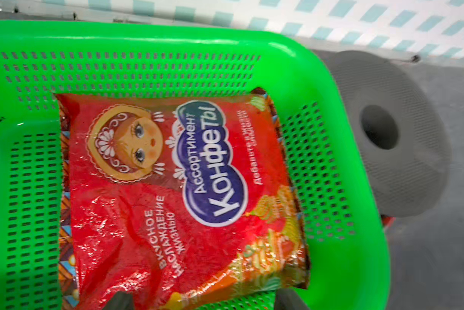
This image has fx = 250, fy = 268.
Query: To get farther from the grey spool, which way should the gripper slide sideways in the camera's view, right or left?
Result: left
Query: A person stands in front of the camera, facing it. Which of their hands, right or left, is nearer to the grey spool?
Result: left
